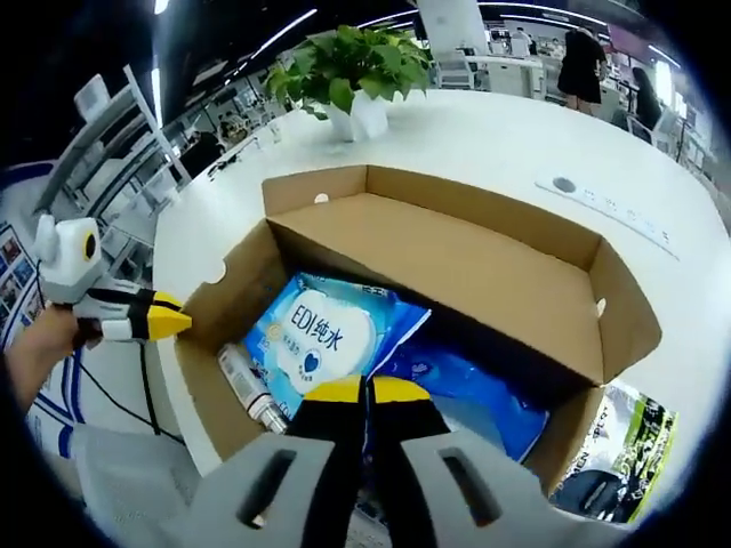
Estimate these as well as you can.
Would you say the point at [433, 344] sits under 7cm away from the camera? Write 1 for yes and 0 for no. 0
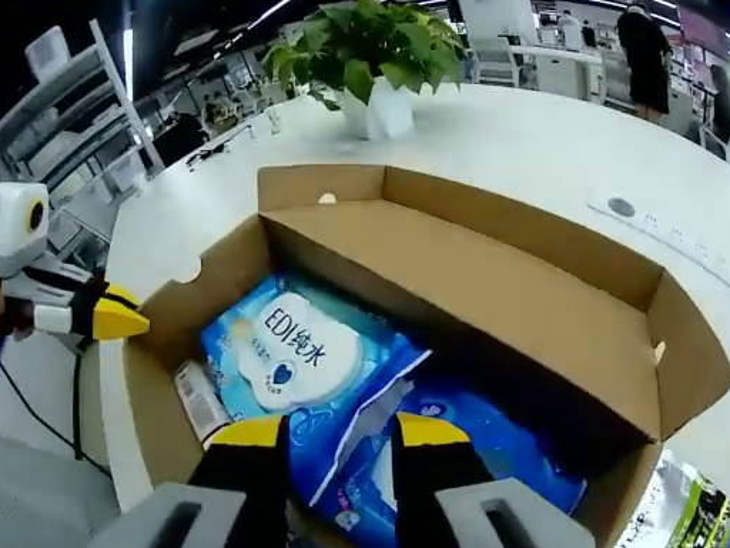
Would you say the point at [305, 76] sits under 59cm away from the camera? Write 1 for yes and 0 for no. 1
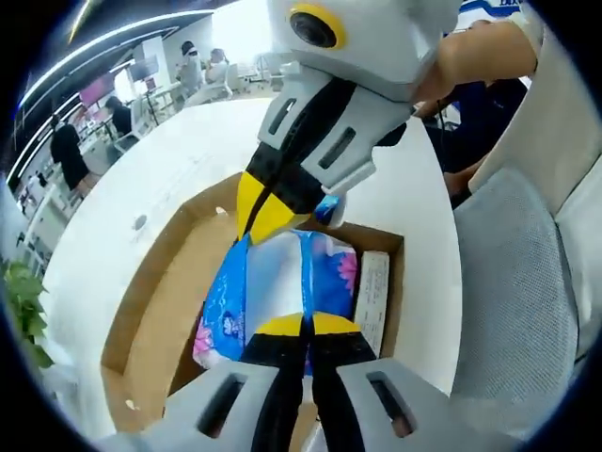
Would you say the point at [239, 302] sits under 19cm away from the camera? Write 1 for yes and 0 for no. 1
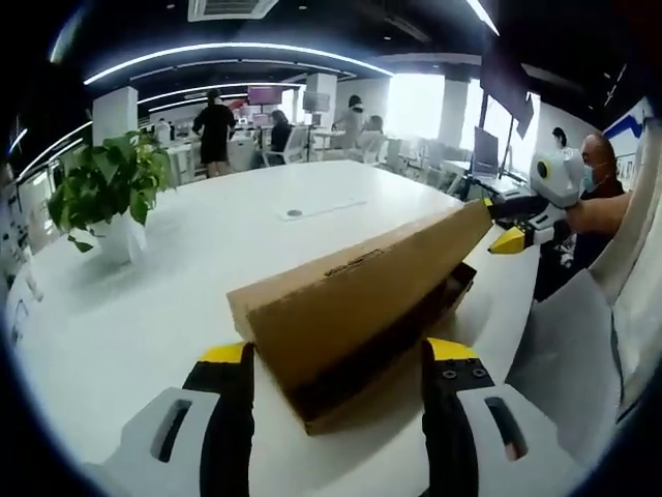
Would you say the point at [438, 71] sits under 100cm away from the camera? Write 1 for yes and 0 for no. 0
